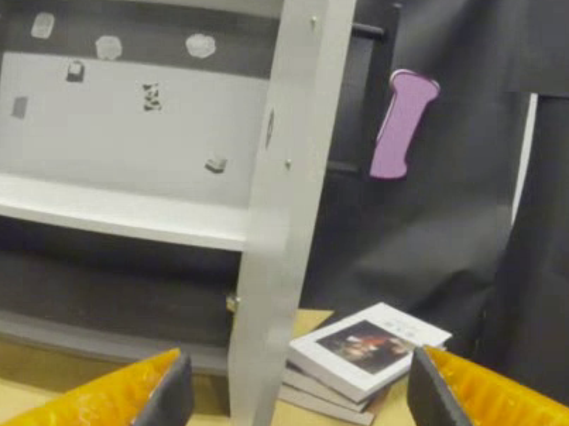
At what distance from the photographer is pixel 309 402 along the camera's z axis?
2.247 ft

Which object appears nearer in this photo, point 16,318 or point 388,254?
point 16,318

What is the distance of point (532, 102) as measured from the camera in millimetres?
1034

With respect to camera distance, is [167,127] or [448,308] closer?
[167,127]

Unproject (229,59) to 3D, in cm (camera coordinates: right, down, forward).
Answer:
(-9.4, -29.2, 72.2)

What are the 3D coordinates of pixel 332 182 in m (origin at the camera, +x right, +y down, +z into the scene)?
(0.111, -0.079, 1.041)

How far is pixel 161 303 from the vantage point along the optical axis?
2.355 feet

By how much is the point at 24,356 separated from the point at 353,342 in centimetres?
58.3

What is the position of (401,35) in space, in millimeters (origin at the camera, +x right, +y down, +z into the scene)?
(274, -465, 956)

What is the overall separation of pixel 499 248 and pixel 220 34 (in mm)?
947

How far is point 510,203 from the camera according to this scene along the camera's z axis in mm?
1111

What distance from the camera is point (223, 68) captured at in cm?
72.5

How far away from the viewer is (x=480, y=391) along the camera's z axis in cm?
11.5

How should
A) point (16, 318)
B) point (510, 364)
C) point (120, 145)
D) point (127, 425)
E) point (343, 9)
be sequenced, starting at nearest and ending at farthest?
point (127, 425), point (343, 9), point (16, 318), point (120, 145), point (510, 364)

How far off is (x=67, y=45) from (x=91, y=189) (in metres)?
0.289

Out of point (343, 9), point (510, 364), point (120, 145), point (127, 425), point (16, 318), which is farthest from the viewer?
point (510, 364)

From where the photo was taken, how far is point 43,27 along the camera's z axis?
2.083 ft

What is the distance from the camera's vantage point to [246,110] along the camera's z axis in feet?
2.485

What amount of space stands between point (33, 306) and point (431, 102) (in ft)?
3.171

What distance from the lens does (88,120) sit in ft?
2.325

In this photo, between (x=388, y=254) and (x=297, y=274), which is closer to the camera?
(x=297, y=274)

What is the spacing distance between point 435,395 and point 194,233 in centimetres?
41.9

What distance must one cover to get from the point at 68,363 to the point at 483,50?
1.202m
